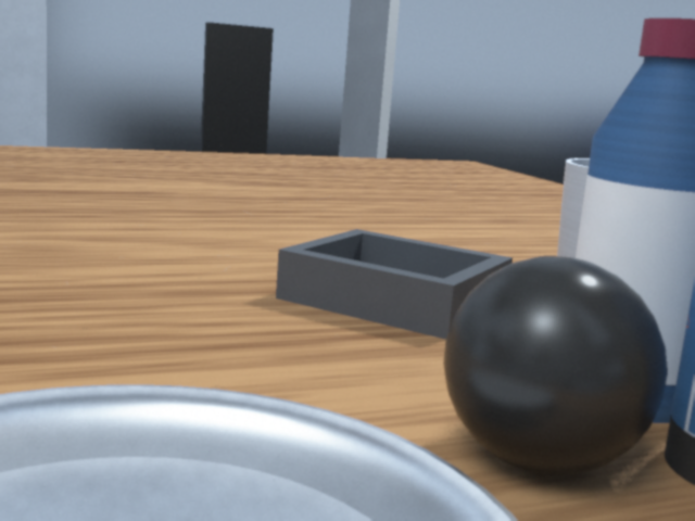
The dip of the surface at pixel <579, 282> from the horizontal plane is 24°.
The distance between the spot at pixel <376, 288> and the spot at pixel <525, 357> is 17.2 centimeters.
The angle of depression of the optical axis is 13°.
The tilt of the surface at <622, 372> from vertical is 13°.
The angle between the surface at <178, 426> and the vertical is 59°.
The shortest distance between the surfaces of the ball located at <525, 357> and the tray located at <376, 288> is 8.8 centimeters.
